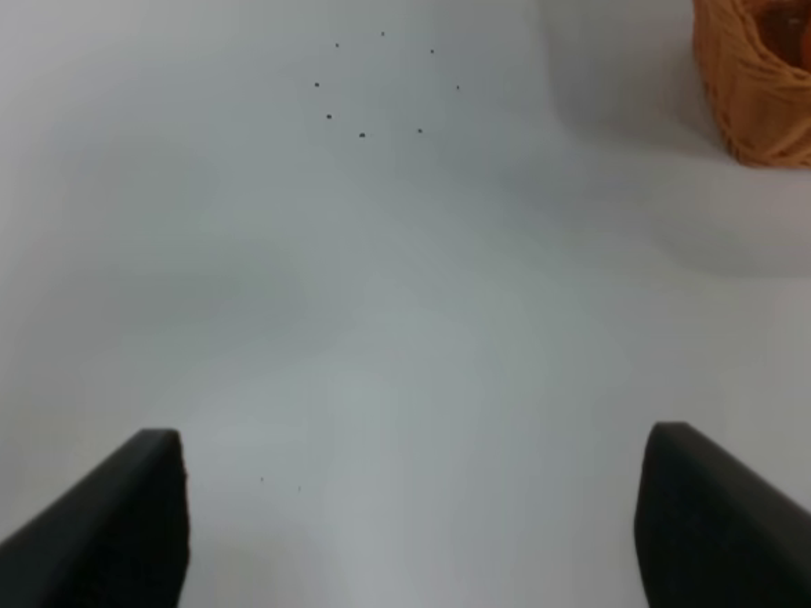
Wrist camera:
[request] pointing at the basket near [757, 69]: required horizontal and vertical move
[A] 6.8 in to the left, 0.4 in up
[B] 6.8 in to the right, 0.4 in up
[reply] [B] 6.8 in to the right, 0.4 in up
